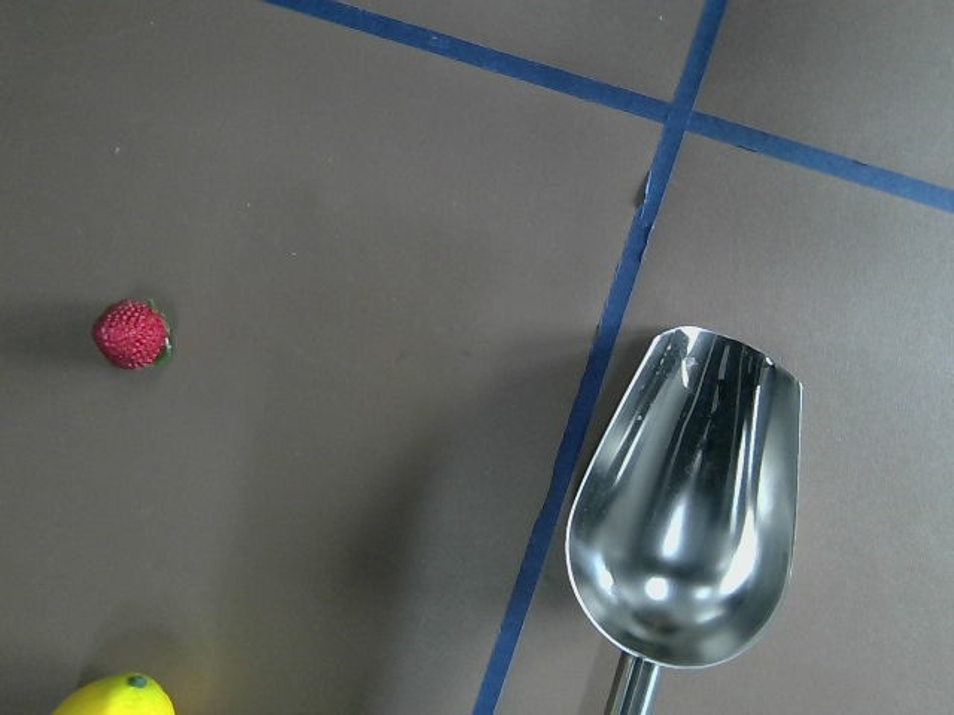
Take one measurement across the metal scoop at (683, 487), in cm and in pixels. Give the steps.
Physical size ≈ 14.7 cm
Endpoints: (671, 666), (694, 327)
Apparent size = √((694 − 671)² + (666 − 327)²) = 340 px
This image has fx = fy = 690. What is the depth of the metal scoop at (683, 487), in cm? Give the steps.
Distance from the camera = focal length × physical size / apparent size = 690 × 14.7 / 340 = 29.8 cm
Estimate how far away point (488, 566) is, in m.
0.337
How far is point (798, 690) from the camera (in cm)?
33.4
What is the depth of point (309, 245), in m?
0.334
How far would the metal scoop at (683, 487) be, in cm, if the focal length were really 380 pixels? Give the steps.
Distance from the camera = focal length × physical size / apparent size = 380 × 14.7 / 340 = 16.4 cm
